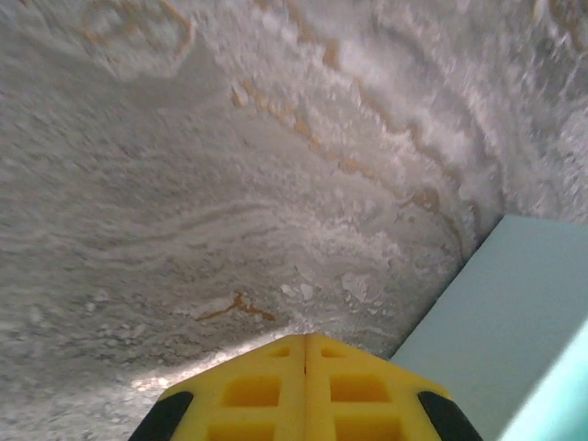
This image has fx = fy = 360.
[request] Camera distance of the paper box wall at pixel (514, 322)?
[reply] The camera is 9.3 centimetres from the paper box wall at pixel (514, 322).
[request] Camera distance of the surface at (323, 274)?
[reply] The camera is 10.4 centimetres from the surface at (323, 274).
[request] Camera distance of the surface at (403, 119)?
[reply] The camera is 10.1 centimetres from the surface at (403, 119).
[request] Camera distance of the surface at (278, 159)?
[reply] The camera is 9.2 centimetres from the surface at (278, 159).
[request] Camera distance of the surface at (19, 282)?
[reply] The camera is 7.8 centimetres from the surface at (19, 282).
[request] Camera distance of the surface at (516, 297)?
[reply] The camera is 9.7 centimetres from the surface at (516, 297).
